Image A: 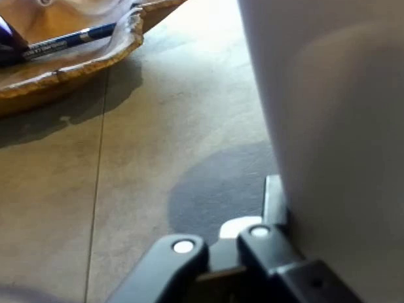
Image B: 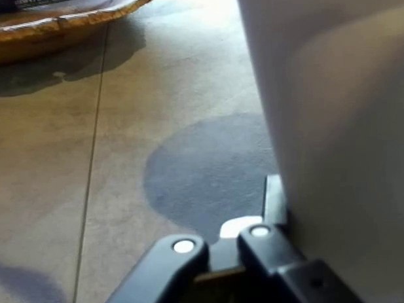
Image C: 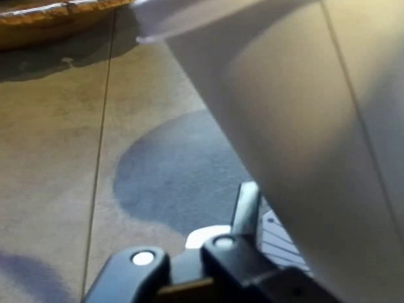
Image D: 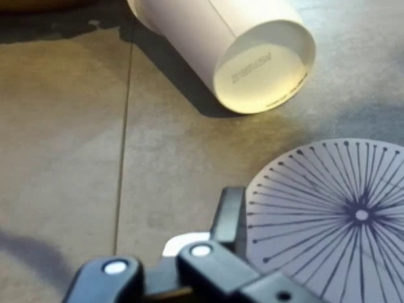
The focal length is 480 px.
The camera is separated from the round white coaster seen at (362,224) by 187 mm.
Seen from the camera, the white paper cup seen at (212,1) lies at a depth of 241 mm.
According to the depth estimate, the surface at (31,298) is 190 mm from the camera.
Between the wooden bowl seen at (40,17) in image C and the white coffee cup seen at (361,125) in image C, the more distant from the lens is the wooden bowl.
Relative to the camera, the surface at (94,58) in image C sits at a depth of 353 mm.
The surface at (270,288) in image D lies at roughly 93 mm from the camera.
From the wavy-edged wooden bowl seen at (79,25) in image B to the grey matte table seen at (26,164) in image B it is 84 mm.
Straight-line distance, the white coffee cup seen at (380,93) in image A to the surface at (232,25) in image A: 413 mm.
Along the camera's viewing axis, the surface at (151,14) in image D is 288 mm out.
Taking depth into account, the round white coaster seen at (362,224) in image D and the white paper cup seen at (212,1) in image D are 131 mm apart.
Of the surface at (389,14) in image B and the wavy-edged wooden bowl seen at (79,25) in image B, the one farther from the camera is the wavy-edged wooden bowl seen at (79,25) in image B.
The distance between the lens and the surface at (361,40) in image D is 318 mm.
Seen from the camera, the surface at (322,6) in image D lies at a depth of 367 mm.
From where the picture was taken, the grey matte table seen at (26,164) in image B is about 269 mm away.
